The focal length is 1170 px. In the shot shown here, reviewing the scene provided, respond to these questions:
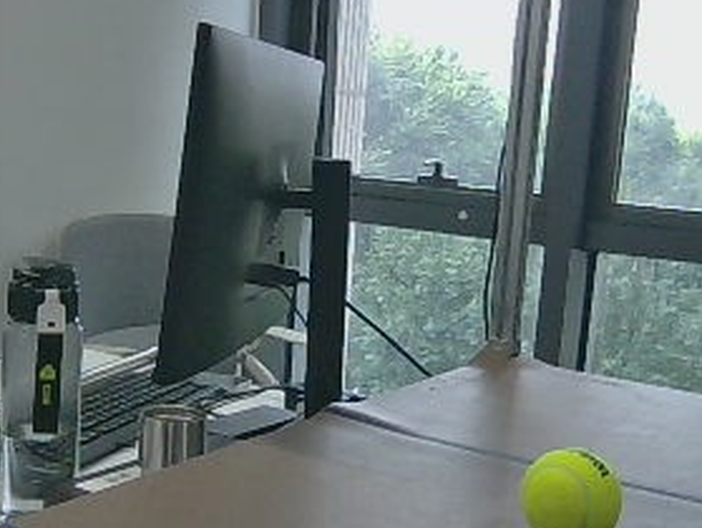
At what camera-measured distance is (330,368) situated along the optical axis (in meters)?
1.257

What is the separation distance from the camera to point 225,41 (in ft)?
3.378

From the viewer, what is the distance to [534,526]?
785mm

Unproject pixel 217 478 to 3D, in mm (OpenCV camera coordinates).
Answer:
(-101, 164, 882)

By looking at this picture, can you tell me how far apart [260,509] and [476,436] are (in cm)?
29.6

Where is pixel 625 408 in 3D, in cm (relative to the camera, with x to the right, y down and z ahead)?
(28.6, 15.1, 121.3)

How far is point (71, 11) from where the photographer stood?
2.506 m

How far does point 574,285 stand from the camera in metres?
2.829

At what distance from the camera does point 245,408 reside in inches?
56.35

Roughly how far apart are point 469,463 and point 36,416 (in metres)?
0.372

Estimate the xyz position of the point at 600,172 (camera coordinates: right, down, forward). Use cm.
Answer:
(59.1, -21.7, 279.9)

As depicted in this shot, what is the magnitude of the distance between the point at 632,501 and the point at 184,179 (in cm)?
45.3

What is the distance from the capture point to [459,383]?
1.266 m

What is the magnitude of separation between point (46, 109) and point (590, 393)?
5.133 ft

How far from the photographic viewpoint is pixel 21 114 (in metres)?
2.402

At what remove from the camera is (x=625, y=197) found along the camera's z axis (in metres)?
2.795

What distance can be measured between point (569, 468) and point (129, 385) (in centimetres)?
82.9
